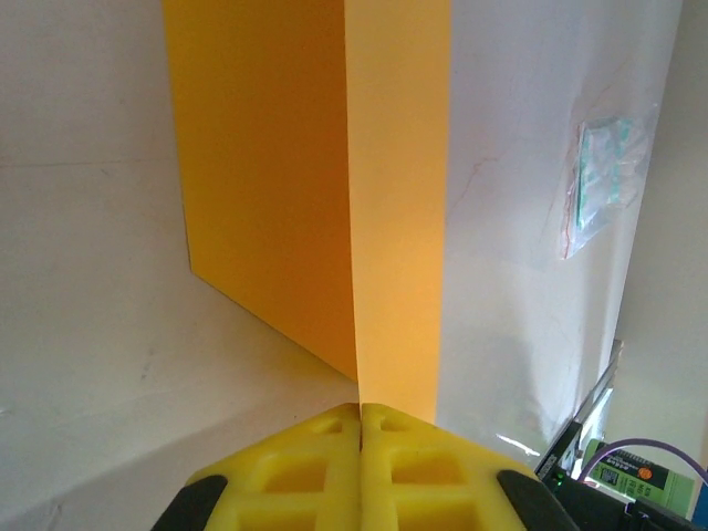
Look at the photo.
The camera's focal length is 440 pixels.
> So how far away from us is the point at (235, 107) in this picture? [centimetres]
That's 7.8 centimetres.
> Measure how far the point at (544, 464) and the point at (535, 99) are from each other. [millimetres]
Looks like 337 millimetres.
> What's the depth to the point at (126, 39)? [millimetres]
78 millimetres from the camera.
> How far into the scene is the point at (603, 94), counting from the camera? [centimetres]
29.9 centimetres.
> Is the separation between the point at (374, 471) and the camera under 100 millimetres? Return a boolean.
true
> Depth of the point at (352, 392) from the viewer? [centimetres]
Roughly 15.1 centimetres from the viewpoint.
